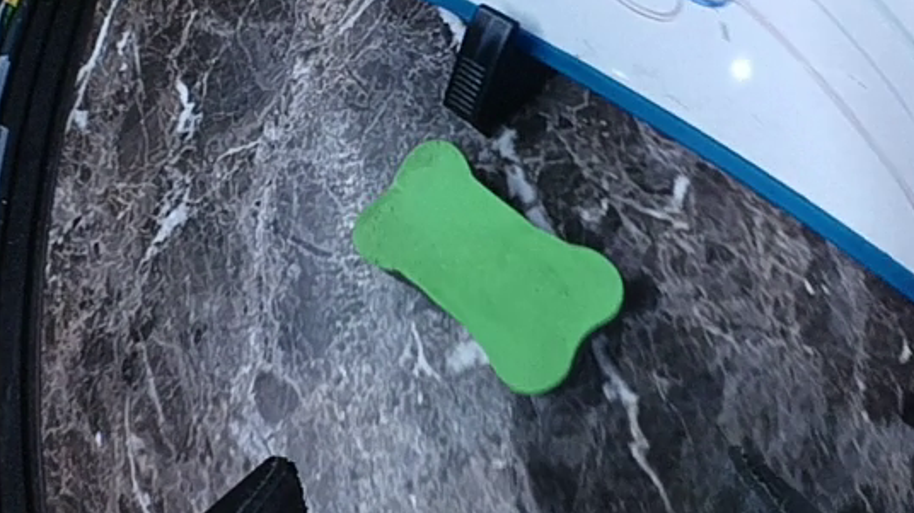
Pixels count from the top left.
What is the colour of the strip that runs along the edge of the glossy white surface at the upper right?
Blue
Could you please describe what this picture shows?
A green bone-shaped object lies on a dark, marble-patterned surface, near a black ridged piece and a glossy white surface with a blue edge, with dark gripper tips visible at the bottom.
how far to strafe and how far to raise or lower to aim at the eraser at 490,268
left: 5 millimeters and up: 9 millimeters
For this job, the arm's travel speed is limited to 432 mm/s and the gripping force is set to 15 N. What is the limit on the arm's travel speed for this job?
The arm's travel speed is limited to 432 mm/s.
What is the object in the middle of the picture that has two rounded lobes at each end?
It is a flat, green, bone-shaped piece that resembles a sponge or foam block.
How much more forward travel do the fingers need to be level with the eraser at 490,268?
60 millimeters
